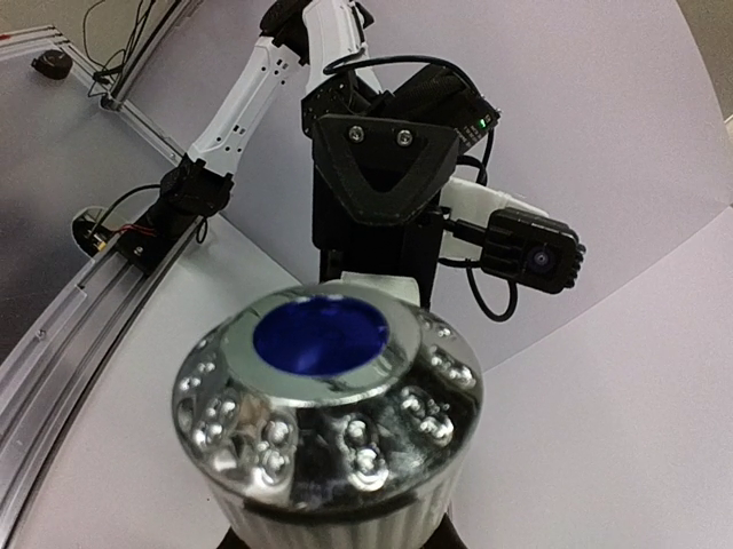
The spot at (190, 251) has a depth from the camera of 24.6 inches.
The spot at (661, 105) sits 23.0 inches from the camera.
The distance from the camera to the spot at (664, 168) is 26.1 inches.
